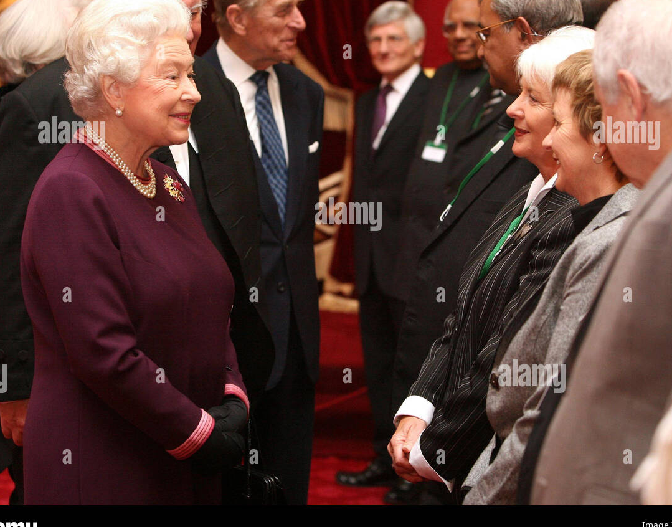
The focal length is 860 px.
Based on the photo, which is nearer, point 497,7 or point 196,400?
point 196,400

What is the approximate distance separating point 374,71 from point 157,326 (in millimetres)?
4623

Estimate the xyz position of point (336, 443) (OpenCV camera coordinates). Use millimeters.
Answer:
(0, 938, 4492)

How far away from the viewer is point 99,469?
5.66 ft

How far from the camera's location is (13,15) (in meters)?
2.47

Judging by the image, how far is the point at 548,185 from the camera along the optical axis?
194 centimetres

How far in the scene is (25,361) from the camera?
212cm

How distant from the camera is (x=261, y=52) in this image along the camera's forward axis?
2.97 m

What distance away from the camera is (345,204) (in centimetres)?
610

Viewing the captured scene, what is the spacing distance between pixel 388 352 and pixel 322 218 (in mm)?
2219

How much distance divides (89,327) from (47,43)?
117 centimetres

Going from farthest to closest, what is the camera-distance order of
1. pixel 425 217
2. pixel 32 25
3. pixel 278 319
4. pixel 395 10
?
pixel 395 10 → pixel 425 217 → pixel 278 319 → pixel 32 25

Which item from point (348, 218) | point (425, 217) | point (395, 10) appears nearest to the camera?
point (425, 217)

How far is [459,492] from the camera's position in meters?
1.89

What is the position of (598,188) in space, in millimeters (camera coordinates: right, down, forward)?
(513, -147, 1669)

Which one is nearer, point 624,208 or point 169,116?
point 624,208

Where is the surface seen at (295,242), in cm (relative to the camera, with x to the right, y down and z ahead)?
(-14, -7, 297)

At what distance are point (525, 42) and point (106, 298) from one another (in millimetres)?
1415

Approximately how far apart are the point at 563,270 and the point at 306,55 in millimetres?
4898

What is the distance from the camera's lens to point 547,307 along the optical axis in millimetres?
1573

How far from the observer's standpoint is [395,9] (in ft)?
15.8

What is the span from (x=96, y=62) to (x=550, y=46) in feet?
3.35

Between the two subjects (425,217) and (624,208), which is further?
(425,217)
